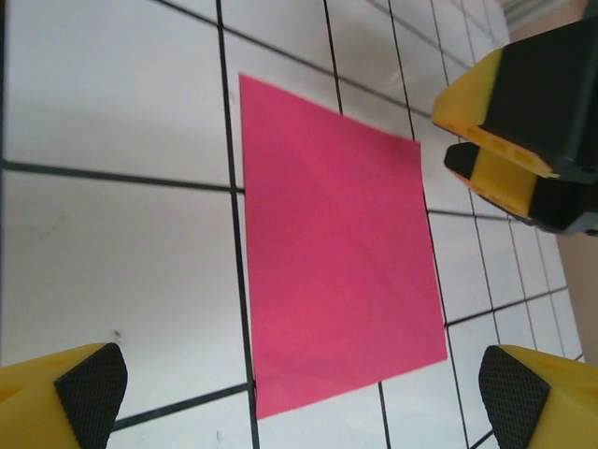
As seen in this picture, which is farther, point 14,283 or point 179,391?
point 179,391

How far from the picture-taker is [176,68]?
7.50 inches

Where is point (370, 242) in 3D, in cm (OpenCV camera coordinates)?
(5.3, 1.2, 26.7)

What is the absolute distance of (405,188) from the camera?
315 mm

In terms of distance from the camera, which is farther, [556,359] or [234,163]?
[234,163]

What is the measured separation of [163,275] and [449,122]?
0.151 metres

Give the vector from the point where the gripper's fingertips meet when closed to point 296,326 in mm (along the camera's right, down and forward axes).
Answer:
(-2, 22, 114)

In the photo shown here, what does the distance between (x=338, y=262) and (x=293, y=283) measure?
0.042 m

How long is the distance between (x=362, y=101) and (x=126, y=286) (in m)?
0.227

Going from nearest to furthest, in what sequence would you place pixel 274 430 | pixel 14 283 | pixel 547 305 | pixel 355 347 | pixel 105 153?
1. pixel 14 283
2. pixel 105 153
3. pixel 274 430
4. pixel 355 347
5. pixel 547 305

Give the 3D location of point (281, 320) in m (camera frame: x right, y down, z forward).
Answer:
(-0.008, 0.051, 0.202)

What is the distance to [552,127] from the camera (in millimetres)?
142

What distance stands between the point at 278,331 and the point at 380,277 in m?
0.100

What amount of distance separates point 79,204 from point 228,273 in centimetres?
7.3

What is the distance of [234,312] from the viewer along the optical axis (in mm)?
184

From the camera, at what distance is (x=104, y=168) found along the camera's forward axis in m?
0.157

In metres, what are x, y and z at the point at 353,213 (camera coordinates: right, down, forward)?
(0.040, -0.009, 0.261)

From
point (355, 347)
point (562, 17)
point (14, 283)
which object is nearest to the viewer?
point (14, 283)

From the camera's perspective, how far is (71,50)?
0.158m

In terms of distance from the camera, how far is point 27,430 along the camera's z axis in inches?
2.51

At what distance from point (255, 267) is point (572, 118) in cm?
15.3

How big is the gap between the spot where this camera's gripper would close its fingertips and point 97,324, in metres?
0.094

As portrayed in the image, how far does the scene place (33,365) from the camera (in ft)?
0.256

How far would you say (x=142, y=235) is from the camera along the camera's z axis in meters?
0.162

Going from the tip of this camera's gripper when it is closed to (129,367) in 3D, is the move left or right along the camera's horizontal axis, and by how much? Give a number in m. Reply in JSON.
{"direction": "left", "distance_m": 0.069}

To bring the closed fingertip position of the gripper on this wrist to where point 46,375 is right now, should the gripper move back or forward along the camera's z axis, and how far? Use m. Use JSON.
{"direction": "back", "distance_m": 0.020}

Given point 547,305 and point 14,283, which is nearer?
point 14,283
